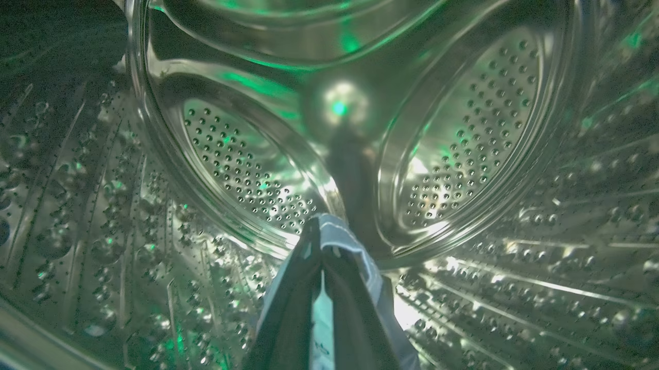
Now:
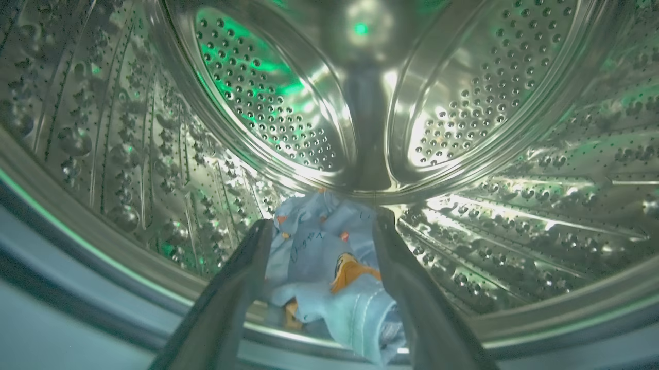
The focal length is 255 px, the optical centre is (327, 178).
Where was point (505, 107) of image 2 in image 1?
[487, 168]
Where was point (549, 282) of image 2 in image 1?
[562, 360]
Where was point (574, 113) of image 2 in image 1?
[556, 171]
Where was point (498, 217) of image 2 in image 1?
[498, 282]
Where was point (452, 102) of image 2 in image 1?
[434, 166]
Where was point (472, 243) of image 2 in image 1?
[476, 313]
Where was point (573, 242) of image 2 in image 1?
[581, 312]
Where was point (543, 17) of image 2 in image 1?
[509, 86]
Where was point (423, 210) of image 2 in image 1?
[421, 275]
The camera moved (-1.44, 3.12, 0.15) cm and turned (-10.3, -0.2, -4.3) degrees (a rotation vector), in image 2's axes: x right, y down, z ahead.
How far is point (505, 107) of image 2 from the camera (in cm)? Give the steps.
Match in image 1: (487, 168)
Lens distortion: small
With the camera's turn undone = (487, 168) rotated by (10.3, 0.2, 4.3) degrees = (493, 134)
Disparity in y = 134 - 107 = 27 px
Pixels from centre = 134 - 178 = -44 px
Depth = (focal length × move down - pixels from centre × move ahead) / disparity = (255 × 3.12 - (-44) × 0.15) / 27 = (795.6 - (-6.6)) / 27 = 802.2 / 27 = 29.7 cm
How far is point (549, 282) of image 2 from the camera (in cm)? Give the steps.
Match in image 1: (562, 360)
Lens distortion: too large to triangulate
Depth ≈ 21.0 cm
